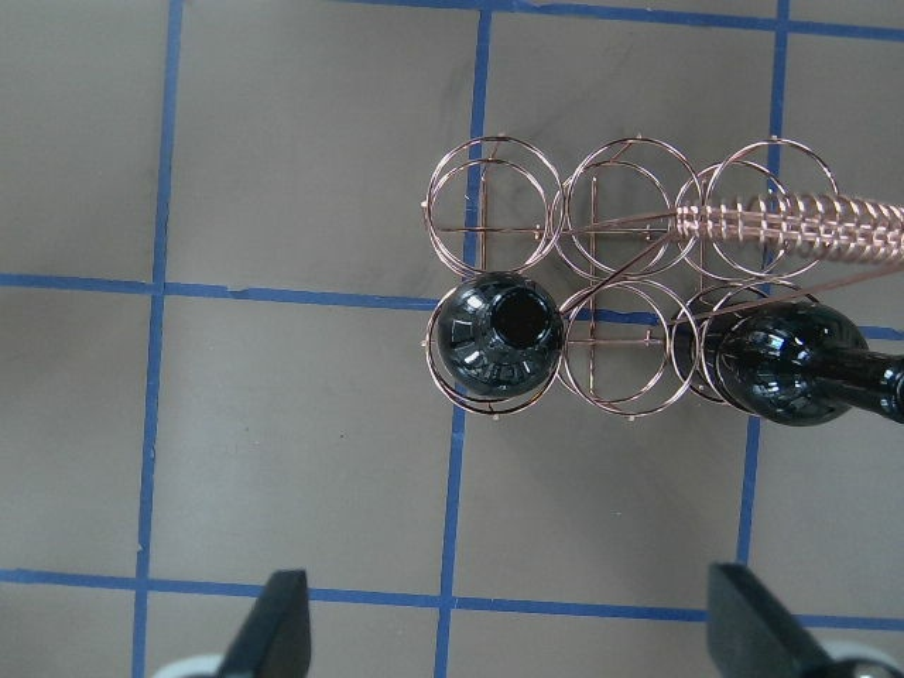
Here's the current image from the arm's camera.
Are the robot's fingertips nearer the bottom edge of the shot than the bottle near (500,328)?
Yep

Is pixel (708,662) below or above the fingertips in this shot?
Below

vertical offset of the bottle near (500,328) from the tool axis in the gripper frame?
Up by 5.3 centimeters

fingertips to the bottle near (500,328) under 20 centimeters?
Yep

